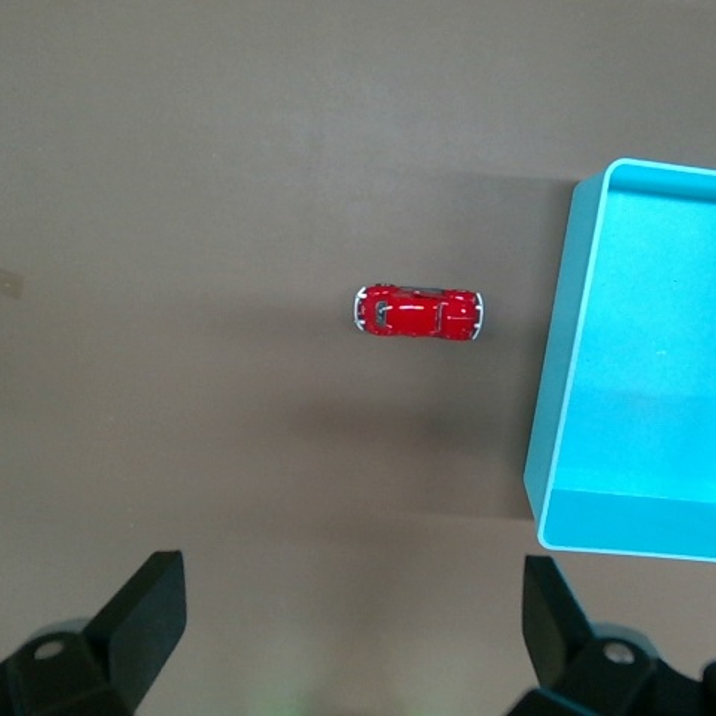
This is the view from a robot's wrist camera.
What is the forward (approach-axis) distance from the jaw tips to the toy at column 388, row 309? 34.0 cm
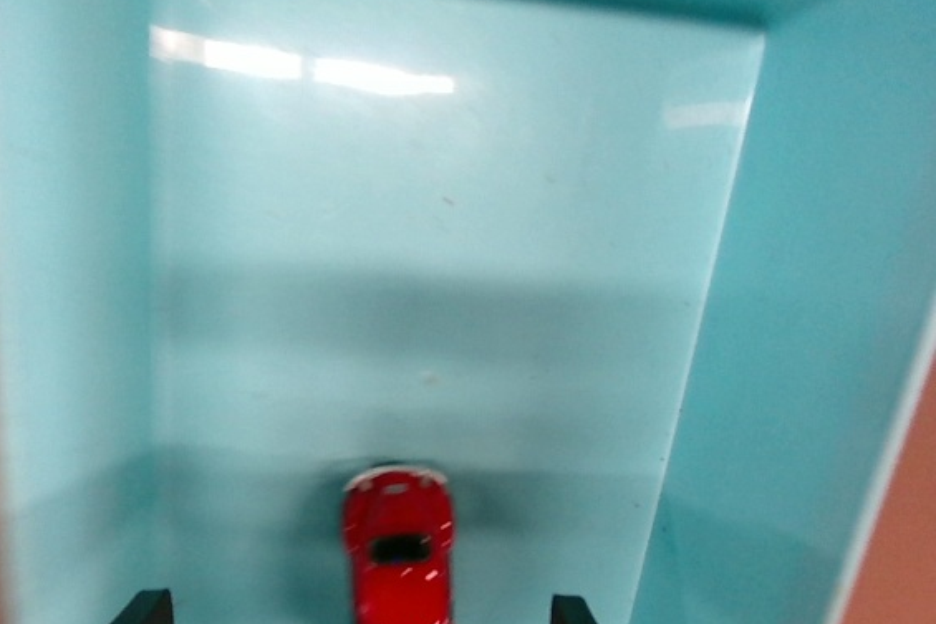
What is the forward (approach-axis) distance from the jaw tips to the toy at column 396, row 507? 8.0 cm
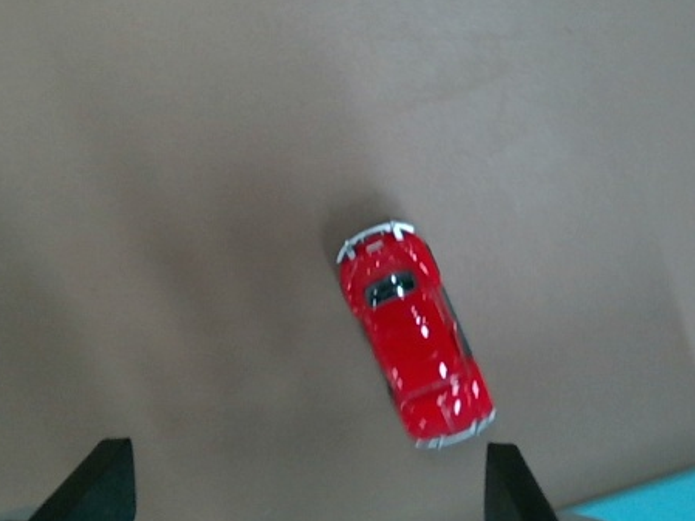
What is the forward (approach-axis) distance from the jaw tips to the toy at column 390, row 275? 9.2 cm
